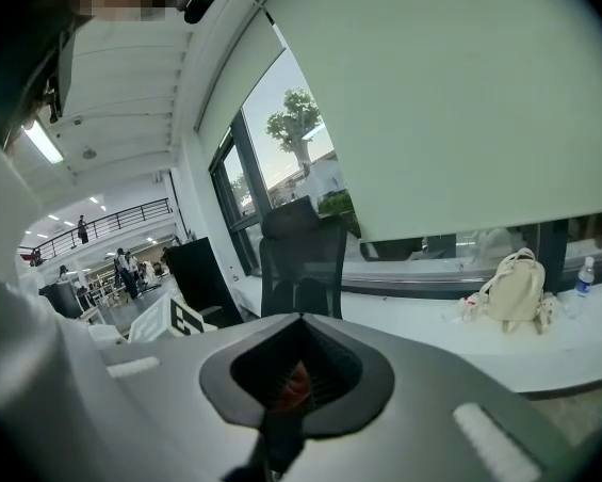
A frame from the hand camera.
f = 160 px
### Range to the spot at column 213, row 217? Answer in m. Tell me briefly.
1.92 m from the camera.

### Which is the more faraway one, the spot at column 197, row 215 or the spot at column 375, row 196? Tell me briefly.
The spot at column 197, row 215 sits farther back.

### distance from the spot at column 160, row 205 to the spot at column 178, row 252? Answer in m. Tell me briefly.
I'd say 7.47 m.

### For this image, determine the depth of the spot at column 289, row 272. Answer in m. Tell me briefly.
Its depth is about 0.78 m.

